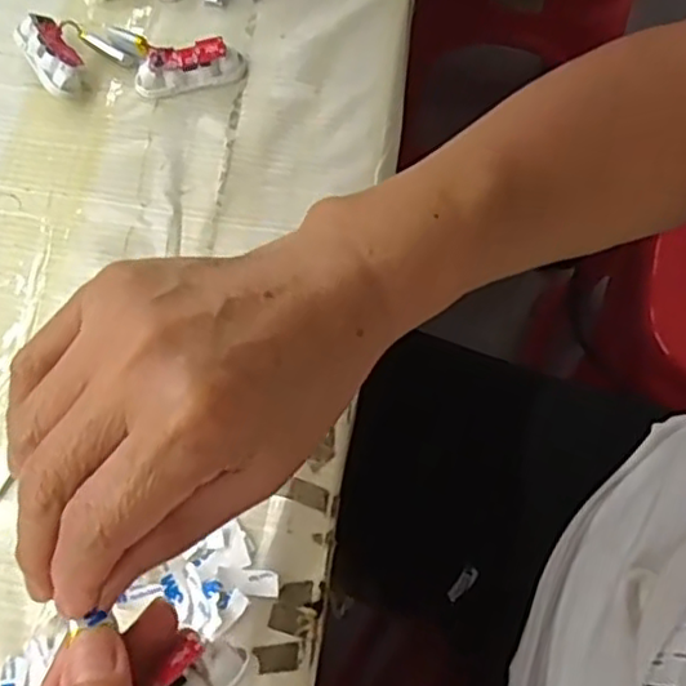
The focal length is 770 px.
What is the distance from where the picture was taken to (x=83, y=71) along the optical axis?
43.7cm

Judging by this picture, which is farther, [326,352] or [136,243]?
[136,243]

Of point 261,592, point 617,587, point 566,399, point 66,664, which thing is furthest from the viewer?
point 566,399

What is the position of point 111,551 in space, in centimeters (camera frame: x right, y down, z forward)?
(-6.2, 5.6, 20.9)

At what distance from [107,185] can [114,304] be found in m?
0.209

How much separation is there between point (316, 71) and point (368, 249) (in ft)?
0.732

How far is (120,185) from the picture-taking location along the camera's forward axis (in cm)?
40.9

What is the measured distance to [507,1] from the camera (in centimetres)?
87.5

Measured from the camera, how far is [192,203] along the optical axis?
406 mm

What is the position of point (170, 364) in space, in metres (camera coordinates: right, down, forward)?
(-0.046, 0.006, 0.203)

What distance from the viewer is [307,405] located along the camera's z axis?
0.765ft

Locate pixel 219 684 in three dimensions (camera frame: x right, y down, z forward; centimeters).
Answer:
(-3.8, 10.5, 24.5)

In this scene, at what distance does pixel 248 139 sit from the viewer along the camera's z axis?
423 millimetres

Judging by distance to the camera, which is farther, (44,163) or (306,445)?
(44,163)

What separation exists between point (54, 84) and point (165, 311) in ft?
0.878

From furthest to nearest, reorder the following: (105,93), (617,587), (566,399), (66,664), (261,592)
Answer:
(566,399) > (105,93) > (617,587) > (261,592) > (66,664)

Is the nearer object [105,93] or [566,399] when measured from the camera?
[105,93]

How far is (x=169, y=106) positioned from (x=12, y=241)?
117 mm

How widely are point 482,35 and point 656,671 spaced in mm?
753

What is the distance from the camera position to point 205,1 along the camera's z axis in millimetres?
457

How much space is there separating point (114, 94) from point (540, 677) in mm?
389

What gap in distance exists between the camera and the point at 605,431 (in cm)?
57.1

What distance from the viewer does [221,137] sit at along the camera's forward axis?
16.64 inches
